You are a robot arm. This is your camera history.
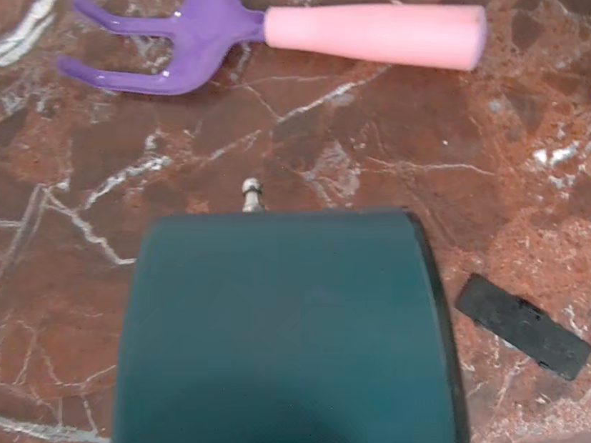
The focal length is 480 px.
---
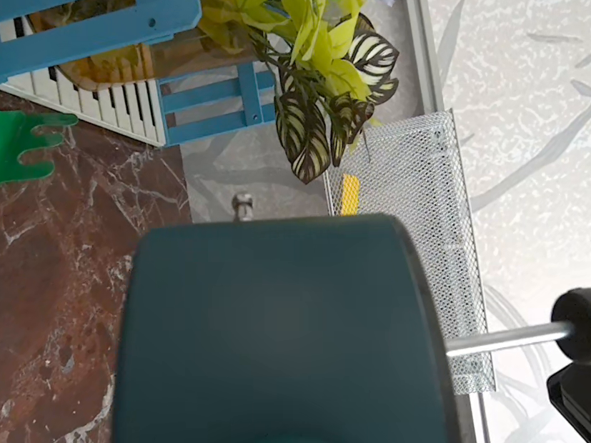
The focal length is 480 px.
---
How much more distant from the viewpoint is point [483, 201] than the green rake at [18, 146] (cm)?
36.6 cm
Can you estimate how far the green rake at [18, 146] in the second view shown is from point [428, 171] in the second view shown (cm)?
53.2 cm
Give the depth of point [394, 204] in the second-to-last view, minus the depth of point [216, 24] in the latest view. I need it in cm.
-16.6 cm
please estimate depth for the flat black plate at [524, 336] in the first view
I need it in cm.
21.1 cm
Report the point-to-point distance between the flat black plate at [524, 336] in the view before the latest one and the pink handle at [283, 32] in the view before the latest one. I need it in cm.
17.4 cm
